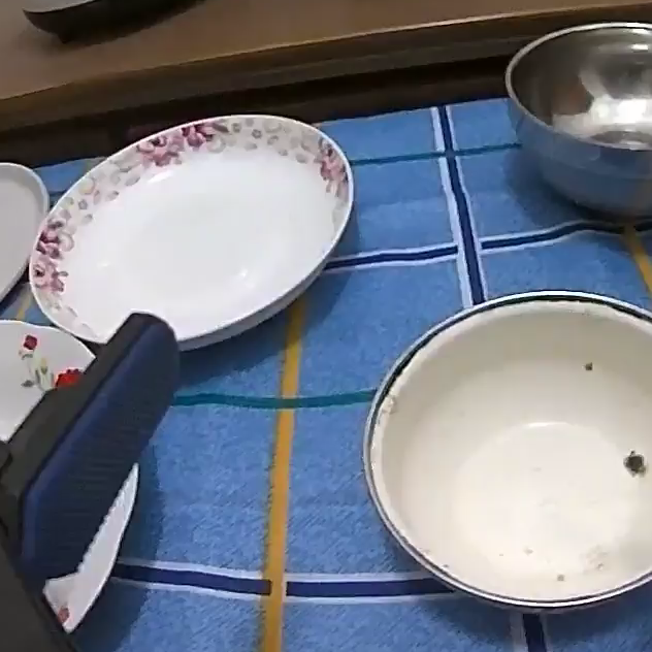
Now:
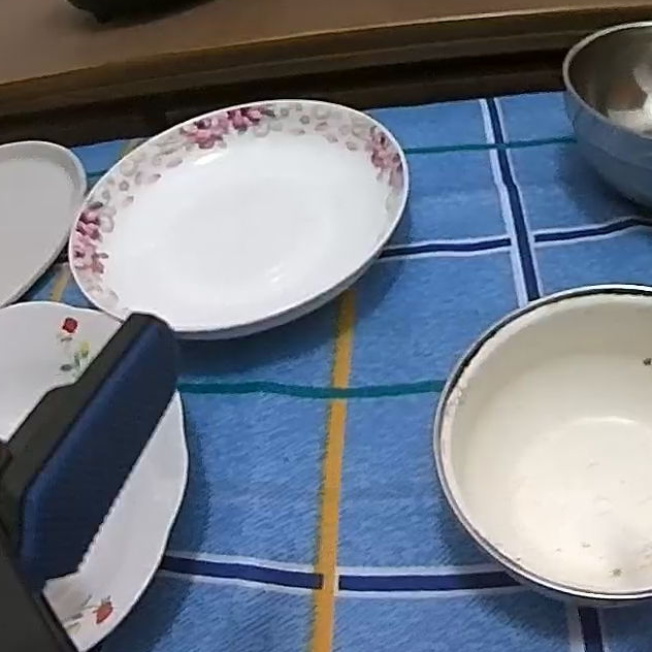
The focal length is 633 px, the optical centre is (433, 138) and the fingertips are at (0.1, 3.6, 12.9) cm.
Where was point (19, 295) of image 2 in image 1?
out of view
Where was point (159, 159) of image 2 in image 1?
[117, 177]
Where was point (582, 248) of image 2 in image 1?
[530, 253]
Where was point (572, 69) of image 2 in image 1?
[514, 75]
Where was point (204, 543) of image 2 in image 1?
[159, 551]
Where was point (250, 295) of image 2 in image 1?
[202, 308]
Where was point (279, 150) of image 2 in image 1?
[231, 164]
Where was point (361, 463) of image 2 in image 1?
[310, 471]
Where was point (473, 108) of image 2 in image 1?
[423, 117]
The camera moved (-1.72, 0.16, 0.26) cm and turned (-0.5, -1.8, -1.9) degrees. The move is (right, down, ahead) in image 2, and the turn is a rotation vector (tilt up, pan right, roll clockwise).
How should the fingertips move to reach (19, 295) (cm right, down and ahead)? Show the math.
Match in image 1: out of view, so can't triangulate
Depth ≈ 26.9 cm
Right of the camera ≈ -21.4 cm
Down from the camera ≈ 8.1 cm
From the fingertips = (right, down, depth) − fingertips = (-21.4, 8.1, 26.9) − (0.1, 3.6, 12.9) = (-21.5, 4.5, 14.0) cm
Between the fingers? no
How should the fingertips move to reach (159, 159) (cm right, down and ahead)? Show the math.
Match in image 1: (117, 177)
Lens distortion: too large to triangulate
Depth ≈ 34.2 cm
Right of the camera ≈ -15.9 cm
Down from the camera ≈ 1.2 cm
From the fingertips = (right, down, depth) − fingertips = (-15.9, 1.2, 34.2) − (0.1, 3.6, 12.9) = (-16.0, -2.4, 21.3) cm
Between the fingers? no
